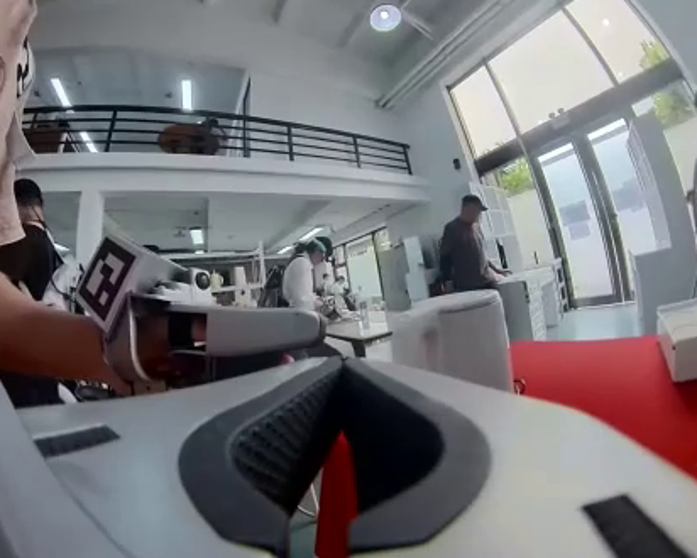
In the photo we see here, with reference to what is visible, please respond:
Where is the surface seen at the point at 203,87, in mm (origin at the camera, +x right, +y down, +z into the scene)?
(-2473, -3112, 3152)

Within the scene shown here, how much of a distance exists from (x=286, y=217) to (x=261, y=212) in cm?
51.3

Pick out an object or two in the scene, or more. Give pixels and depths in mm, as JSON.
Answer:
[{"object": "kettle", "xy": [455, 339], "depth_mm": 321}]

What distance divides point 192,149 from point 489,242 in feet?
12.672

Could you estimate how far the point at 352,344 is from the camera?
1.427 metres

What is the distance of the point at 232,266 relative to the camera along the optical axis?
9.654ft

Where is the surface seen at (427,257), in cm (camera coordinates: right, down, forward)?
(128.4, -32.1, 408.0)

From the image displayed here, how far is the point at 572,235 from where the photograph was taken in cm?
268.0

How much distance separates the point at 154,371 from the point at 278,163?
336.2cm

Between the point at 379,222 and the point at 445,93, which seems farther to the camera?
the point at 379,222

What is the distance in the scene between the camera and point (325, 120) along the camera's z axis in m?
3.519

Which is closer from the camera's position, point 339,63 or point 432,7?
point 432,7

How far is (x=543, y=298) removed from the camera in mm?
2408

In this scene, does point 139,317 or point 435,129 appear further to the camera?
point 435,129

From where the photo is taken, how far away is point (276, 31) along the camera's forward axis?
9.645 ft

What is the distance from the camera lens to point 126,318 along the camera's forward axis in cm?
14.6

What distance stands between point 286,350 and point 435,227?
4319mm

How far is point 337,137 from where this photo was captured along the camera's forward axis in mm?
3599
